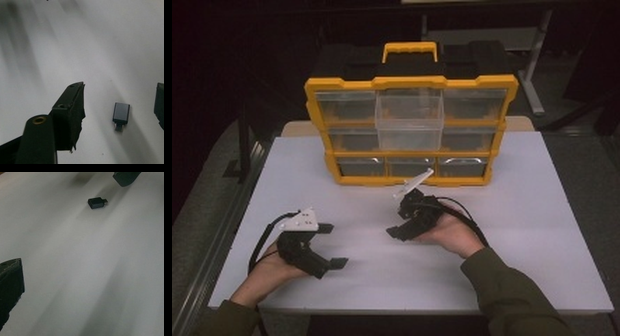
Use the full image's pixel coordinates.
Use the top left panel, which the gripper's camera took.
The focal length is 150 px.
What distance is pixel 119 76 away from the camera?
0.523 ft

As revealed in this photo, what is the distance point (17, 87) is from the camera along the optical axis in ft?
0.609

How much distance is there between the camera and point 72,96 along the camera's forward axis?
8.4 centimetres

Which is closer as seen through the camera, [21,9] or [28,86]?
[28,86]

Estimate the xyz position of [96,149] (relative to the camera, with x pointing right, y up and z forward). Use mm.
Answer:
(13, -63, 138)

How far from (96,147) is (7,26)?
205 millimetres

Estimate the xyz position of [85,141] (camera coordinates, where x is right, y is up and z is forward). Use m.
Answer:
(0.004, -0.057, 0.143)

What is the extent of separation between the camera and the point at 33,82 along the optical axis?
18.4cm

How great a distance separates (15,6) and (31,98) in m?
0.155

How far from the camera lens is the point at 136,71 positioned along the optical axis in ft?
0.515

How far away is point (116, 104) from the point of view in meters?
0.141

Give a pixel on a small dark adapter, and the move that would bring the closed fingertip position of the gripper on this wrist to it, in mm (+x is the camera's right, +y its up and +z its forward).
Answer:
(121, 115), offset (11, -23, 26)

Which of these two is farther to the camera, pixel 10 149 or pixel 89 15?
pixel 89 15

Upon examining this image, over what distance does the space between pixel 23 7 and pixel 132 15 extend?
16.3 cm

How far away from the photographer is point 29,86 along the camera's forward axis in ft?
0.600

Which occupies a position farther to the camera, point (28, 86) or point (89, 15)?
point (89, 15)

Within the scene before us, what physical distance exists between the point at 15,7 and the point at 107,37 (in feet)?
0.501

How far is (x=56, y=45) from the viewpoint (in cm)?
19.7
